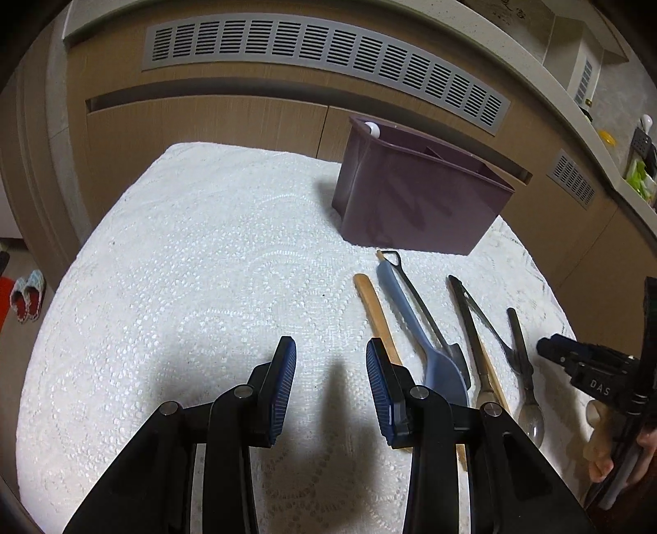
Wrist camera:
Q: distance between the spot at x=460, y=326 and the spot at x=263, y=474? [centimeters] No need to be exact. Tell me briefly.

Estimated: 21 cm.

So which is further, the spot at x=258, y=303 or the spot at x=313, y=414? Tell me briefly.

The spot at x=258, y=303, I'd say.

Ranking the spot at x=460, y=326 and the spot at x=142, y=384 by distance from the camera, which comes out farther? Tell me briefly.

The spot at x=460, y=326.

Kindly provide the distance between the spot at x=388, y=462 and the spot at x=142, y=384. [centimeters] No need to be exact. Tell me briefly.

16 cm or so.

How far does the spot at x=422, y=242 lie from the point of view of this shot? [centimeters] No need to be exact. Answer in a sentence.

It's about 27 cm away.

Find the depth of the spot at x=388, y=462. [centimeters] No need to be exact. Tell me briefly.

Approximately 12 cm.

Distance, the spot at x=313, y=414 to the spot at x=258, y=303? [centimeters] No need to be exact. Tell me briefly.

Looks like 9 cm.

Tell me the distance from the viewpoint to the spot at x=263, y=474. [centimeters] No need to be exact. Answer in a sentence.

I'd say 11 cm.

